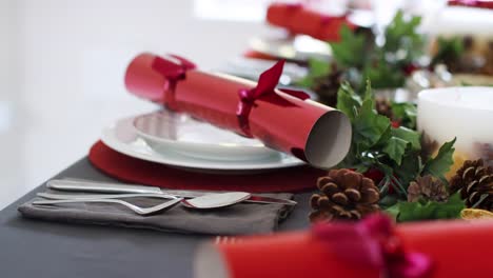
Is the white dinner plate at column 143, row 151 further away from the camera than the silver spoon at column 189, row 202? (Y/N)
Y.
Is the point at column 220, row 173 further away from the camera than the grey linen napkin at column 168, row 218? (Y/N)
Y.
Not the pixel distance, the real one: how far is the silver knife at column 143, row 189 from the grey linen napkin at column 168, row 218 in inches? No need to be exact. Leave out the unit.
3
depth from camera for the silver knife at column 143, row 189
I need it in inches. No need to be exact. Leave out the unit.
42
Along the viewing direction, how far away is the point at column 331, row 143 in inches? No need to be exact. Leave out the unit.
42
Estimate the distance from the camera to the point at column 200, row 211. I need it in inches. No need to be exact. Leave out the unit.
40
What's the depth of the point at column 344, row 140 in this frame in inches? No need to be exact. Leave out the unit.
42
